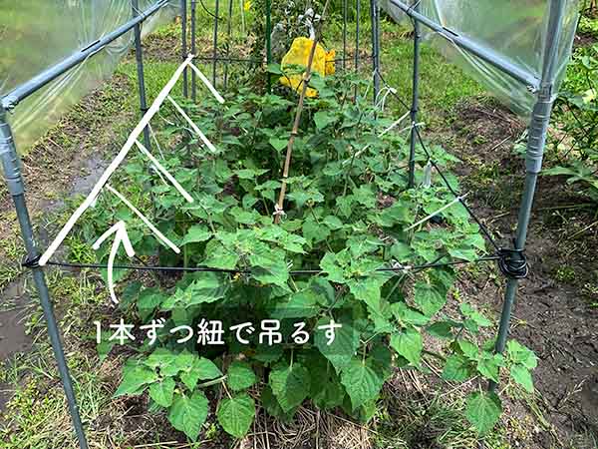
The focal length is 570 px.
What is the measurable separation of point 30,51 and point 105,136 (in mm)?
2730

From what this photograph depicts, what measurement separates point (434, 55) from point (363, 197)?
386 centimetres

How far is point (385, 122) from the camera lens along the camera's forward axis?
221 centimetres

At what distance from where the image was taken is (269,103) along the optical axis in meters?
2.24

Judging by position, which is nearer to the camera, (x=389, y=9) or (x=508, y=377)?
(x=508, y=377)

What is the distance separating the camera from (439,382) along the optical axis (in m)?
1.98

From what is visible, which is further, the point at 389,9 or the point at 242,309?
the point at 389,9

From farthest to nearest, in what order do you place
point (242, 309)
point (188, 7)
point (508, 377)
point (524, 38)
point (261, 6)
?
point (188, 7)
point (261, 6)
point (508, 377)
point (242, 309)
point (524, 38)

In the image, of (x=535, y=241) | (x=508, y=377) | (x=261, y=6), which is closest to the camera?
(x=508, y=377)

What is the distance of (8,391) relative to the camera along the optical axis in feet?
6.60

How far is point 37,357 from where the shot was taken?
7.04 ft

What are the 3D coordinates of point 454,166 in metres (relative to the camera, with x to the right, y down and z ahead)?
(0.95, -0.36, 3.49)

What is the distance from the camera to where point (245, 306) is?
5.67 feet

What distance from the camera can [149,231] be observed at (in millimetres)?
1687

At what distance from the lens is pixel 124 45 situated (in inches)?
89.6

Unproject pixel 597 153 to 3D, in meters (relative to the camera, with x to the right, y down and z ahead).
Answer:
(1.45, -0.35, 2.79)

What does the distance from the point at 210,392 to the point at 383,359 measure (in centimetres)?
63

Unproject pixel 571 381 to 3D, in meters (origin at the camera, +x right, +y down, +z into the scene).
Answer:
(1.00, 0.58, 2.10)

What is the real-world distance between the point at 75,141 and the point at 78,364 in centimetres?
220

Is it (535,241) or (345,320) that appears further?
(535,241)

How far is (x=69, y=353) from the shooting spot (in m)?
2.11

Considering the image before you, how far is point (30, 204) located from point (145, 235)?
1.81 meters

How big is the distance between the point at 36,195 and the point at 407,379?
2375 millimetres
